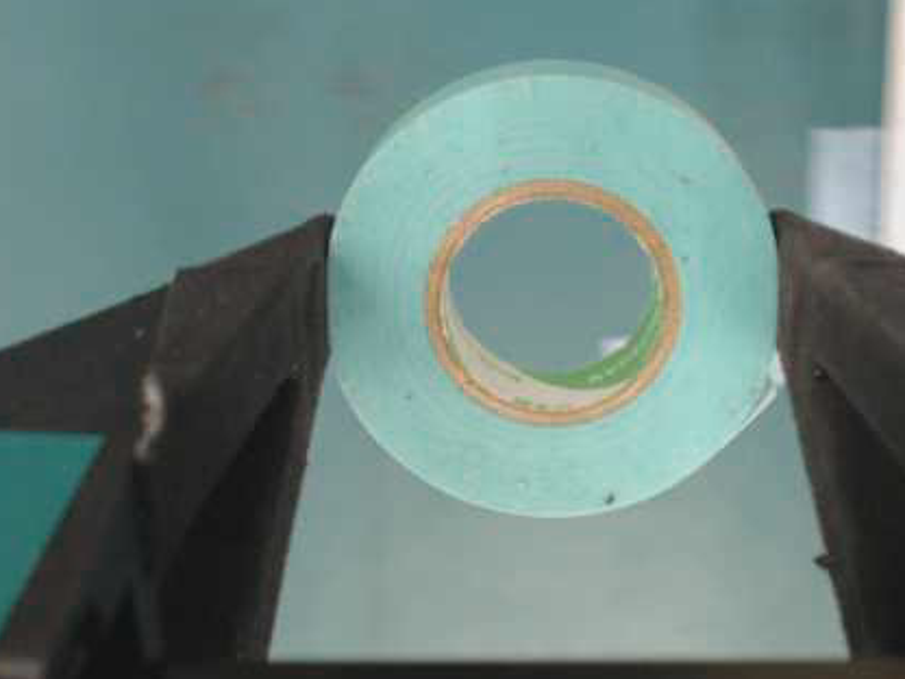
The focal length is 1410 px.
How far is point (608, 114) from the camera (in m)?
0.157
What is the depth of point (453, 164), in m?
0.158
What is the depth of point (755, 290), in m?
0.155
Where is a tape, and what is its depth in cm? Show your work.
Pixel: (516, 438)
Edge pixels: (552, 64), (552, 516)
Size in the image = 516 − 64 = 452 px
True size ≈ 5.3 cm
Depth = focal length × true size / size in the image = 1410 × 5.3 / 452 = 16.5 cm
